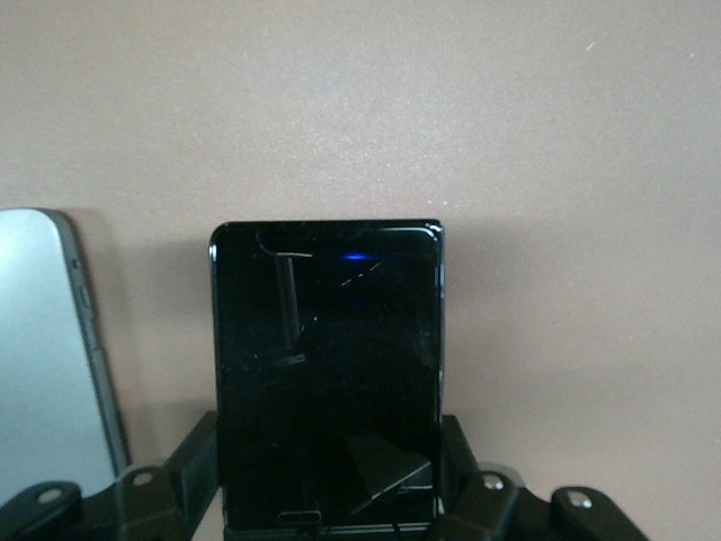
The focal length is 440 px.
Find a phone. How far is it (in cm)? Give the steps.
Pixel: (329, 307)
Endpoints: (216, 380), (441, 378)
Apparent span = √((441 − 216)² + (380 − 378)²) = 225 px
Actual span ≈ 6.8 cm
Distance from the camera = focal length × actual span ÷ apparent span = 440 × 6.8 ÷ 225 = 13.3 cm
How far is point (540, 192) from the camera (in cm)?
16.0
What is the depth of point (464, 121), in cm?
15.7
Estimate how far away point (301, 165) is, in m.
0.16
